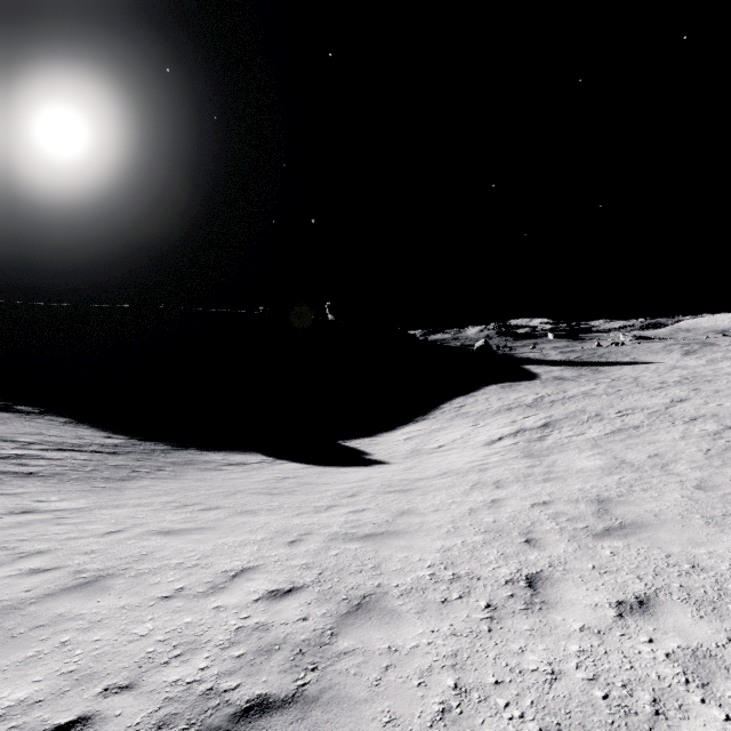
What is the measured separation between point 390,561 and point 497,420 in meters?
21.3

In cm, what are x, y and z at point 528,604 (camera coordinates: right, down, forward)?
(184, 271, 413)

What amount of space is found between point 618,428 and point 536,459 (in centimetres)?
617

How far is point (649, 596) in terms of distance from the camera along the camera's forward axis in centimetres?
404

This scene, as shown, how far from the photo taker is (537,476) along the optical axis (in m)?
10.5

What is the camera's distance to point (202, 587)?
5105 mm

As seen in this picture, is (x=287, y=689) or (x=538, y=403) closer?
(x=287, y=689)

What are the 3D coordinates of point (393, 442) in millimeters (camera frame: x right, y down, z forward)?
(1814, 4997, 23688)

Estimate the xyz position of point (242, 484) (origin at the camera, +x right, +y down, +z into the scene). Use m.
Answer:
(-4.53, 4.40, 13.48)

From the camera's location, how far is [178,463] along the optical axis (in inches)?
732

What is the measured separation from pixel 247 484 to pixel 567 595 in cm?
1152

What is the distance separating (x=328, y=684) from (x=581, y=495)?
727cm

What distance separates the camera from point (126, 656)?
3656 mm

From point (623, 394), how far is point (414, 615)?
90.9 ft

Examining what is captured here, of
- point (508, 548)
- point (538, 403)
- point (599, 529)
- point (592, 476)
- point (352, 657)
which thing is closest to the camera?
point (352, 657)

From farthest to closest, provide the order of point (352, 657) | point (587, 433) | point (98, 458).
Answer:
1. point (98, 458)
2. point (587, 433)
3. point (352, 657)

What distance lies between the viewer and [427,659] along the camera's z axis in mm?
3406

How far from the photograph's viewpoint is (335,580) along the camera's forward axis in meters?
5.12

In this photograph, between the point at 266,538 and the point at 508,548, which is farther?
the point at 266,538

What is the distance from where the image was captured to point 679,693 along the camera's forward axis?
9.00 feet

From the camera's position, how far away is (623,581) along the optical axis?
173 inches

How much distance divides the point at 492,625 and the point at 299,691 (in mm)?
2023

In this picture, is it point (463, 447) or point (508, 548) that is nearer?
point (508, 548)
